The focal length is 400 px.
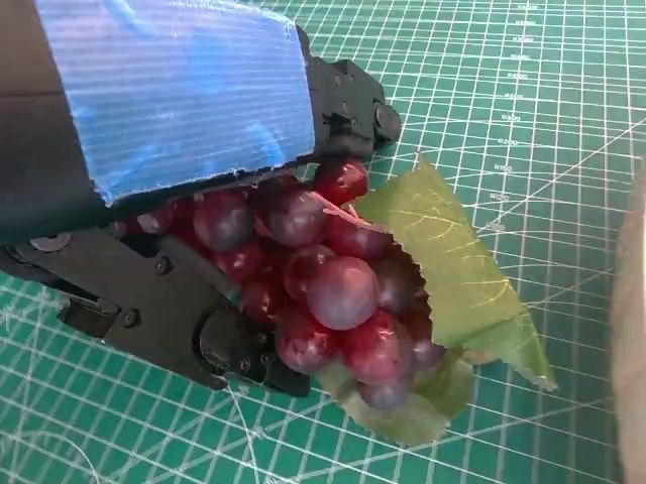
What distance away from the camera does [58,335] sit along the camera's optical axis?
16.4 centimetres

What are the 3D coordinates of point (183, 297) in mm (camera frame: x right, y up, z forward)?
(-30, -12, 86)

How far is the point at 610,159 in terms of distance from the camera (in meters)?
0.172

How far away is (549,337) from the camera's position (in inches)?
5.38

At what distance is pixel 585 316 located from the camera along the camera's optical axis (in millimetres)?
139

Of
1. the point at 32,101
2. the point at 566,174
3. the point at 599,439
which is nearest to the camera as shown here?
the point at 32,101

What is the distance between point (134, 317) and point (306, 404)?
78 mm

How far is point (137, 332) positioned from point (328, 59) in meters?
0.205

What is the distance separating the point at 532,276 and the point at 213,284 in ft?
0.394

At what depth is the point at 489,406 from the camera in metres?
0.128

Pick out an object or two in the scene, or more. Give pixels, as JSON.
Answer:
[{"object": "green leaf", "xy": [444, 253]}, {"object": "grapes", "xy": [333, 292]}]

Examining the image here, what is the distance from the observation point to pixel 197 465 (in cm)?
13.2

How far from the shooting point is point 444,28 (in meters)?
0.237

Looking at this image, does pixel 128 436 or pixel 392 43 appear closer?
pixel 128 436

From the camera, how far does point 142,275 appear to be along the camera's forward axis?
0.260ft

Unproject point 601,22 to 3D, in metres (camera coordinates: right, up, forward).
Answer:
(0.156, 0.124, 0.219)

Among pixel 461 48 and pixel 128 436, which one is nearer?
pixel 128 436

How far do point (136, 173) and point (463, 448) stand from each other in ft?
0.402
